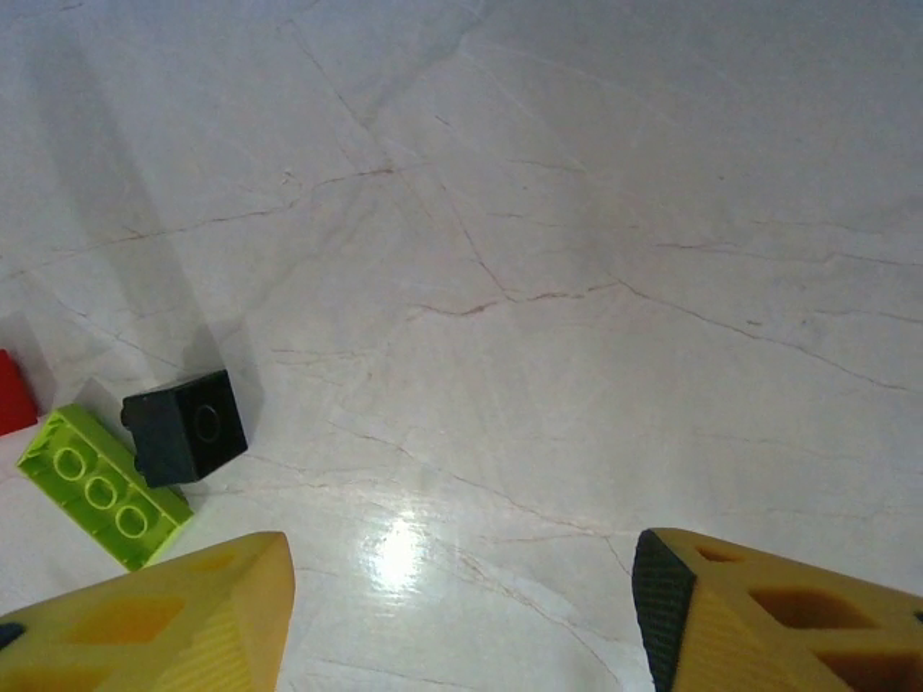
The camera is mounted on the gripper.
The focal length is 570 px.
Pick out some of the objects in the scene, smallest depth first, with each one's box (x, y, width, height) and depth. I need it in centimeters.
1. black toy brick: [121, 371, 127, 116]; 17.9 cm
2. lime green toy brick: [19, 405, 173, 166]; 21.6 cm

